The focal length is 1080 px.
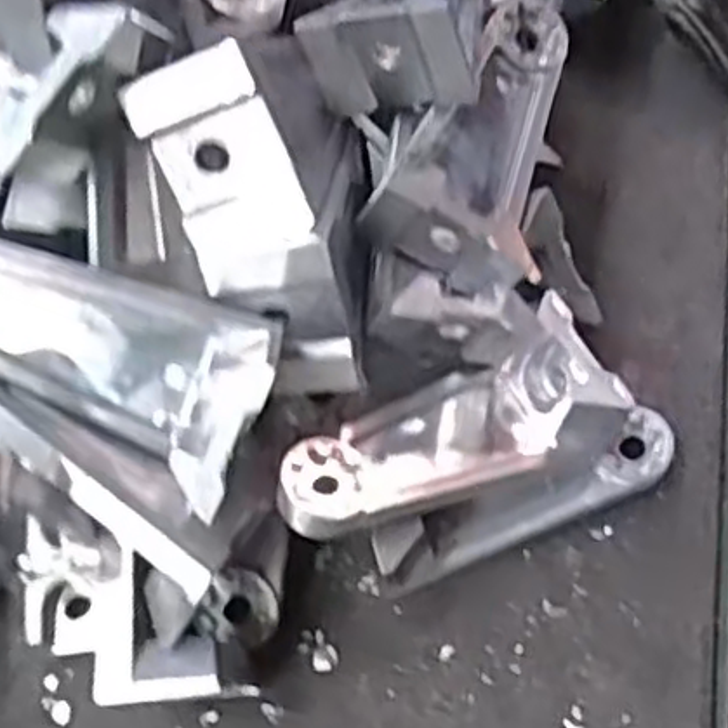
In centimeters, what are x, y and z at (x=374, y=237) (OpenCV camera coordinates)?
(0.4, -3.5, 30.8)

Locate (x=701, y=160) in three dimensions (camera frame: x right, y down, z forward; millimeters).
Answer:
(119, -71, 378)

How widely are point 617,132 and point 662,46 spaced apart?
4.1cm

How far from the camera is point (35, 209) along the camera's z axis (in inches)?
11.17

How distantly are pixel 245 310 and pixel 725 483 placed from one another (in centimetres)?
15.9

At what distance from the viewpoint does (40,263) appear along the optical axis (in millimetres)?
271

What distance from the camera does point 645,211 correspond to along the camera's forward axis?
14.55 inches

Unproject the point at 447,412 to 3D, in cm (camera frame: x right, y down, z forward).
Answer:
(2.5, 1.5, 31.7)

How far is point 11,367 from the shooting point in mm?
276

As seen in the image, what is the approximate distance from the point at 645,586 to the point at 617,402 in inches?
2.37

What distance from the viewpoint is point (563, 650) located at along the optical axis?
307mm

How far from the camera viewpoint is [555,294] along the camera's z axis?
1.033ft

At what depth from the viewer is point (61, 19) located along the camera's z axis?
244 millimetres

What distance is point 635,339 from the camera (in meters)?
0.35

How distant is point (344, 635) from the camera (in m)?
0.32
